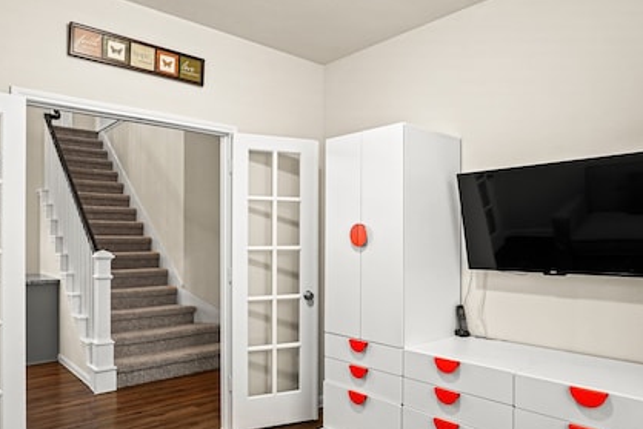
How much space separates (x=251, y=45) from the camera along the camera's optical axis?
363 centimetres

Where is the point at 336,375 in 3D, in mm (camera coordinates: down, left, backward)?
(991, -89, -2992)

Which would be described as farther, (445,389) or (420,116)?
(420,116)

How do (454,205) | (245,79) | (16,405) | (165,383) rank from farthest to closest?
(165,383)
(245,79)
(454,205)
(16,405)

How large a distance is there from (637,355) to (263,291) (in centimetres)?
221

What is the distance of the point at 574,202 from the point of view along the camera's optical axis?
2340mm

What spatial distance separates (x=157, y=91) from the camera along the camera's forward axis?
3107 mm

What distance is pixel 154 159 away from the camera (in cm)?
621

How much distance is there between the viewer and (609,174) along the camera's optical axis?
221cm

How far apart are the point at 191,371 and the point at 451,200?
3111 millimetres

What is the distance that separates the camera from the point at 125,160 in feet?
22.3

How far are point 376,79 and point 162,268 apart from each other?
138 inches

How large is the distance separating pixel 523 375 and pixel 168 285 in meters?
4.48

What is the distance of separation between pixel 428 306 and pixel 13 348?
212 cm

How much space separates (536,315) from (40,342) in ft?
15.6

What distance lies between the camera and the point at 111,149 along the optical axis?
707 centimetres

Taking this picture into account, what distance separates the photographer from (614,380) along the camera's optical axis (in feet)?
6.58

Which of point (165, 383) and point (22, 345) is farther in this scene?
point (165, 383)

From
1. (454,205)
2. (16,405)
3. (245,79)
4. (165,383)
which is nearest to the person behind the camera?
(16,405)

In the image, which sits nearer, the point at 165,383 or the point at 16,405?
the point at 16,405

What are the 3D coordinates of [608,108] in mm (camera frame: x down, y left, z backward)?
(-499, -1366, -2447)

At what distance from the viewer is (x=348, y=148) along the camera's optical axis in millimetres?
3029

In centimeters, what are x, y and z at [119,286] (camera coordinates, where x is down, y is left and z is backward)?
(80, 221, -537)
